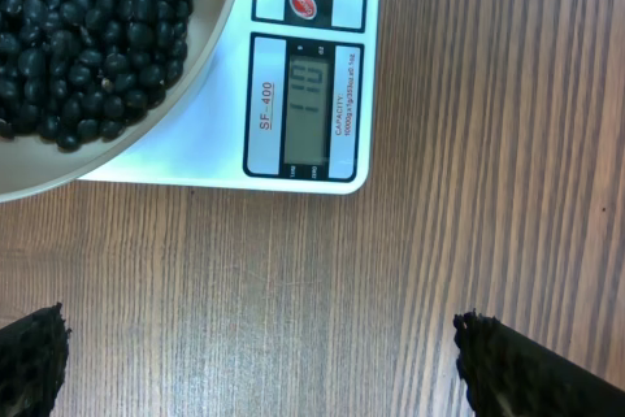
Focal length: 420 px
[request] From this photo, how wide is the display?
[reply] 2.0 cm
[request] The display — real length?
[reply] 5.1 cm
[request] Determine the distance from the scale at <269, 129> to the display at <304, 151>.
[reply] 2.0 cm
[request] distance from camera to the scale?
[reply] 20.0 cm
